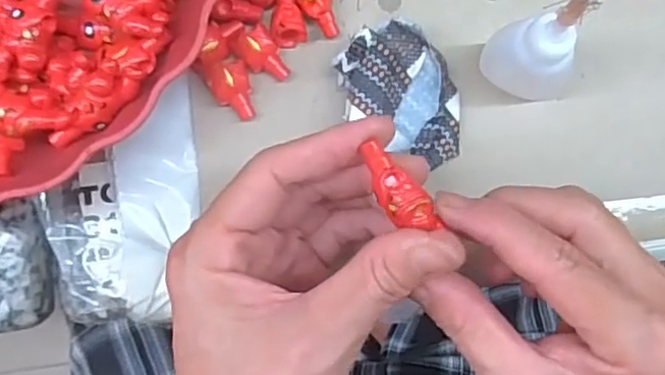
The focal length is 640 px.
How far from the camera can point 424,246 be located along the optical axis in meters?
0.19

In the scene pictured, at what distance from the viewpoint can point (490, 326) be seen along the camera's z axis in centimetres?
20.6

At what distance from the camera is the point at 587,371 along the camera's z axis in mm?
198

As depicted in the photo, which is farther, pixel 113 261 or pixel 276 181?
pixel 113 261

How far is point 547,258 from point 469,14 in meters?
0.14

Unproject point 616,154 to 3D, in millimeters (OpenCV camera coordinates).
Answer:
(129, -15, 275)

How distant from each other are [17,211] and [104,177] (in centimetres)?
3.5

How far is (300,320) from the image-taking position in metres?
0.20

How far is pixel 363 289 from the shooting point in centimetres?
19.4

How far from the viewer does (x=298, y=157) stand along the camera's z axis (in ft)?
0.68

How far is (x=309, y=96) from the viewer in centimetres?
28.1

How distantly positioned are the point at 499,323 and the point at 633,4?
0.558 feet

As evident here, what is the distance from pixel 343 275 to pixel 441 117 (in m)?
0.10

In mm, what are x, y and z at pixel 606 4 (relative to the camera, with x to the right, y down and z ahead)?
(127, -85, 278)

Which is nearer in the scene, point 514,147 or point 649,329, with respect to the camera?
point 649,329

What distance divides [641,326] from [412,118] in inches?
4.99

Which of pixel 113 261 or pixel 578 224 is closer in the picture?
pixel 578 224

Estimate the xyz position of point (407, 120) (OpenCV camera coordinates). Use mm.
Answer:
(33, -29, 272)

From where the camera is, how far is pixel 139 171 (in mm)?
278

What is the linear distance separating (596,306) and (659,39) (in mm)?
157

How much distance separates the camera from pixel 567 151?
273mm
